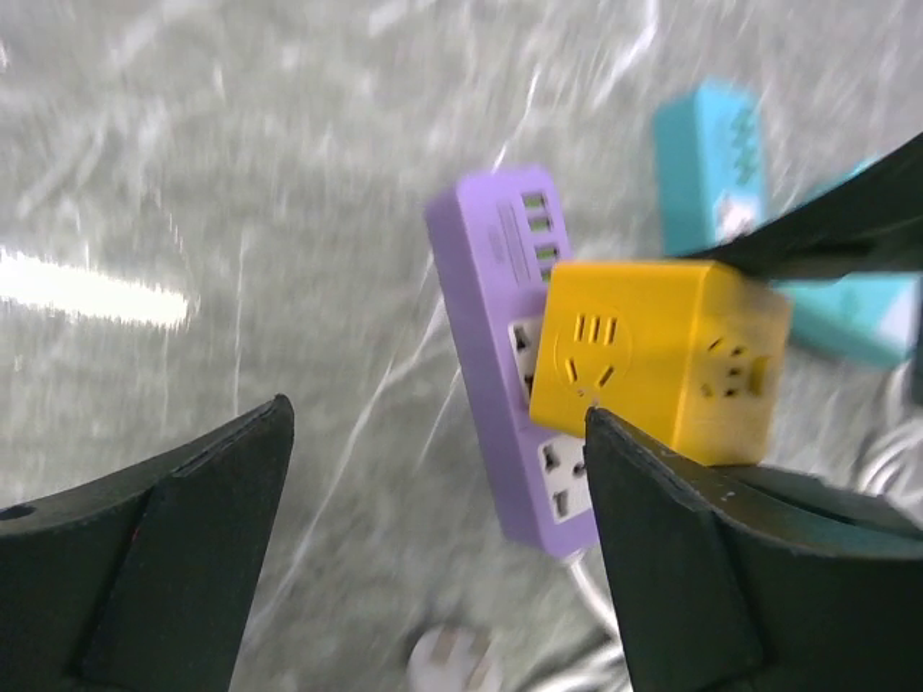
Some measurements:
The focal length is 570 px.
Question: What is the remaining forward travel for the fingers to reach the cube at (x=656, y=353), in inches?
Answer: Roughly 0.8 inches

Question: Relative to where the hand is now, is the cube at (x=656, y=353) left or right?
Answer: Right

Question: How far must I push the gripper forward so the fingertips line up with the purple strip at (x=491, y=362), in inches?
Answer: Roughly 2.3 inches

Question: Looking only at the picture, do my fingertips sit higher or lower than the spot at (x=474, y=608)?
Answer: Higher

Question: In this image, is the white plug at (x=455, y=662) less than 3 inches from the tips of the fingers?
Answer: Nope

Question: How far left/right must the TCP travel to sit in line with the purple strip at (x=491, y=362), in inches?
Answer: Right 0.7 inches

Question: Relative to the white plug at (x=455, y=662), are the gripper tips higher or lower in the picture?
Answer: Higher

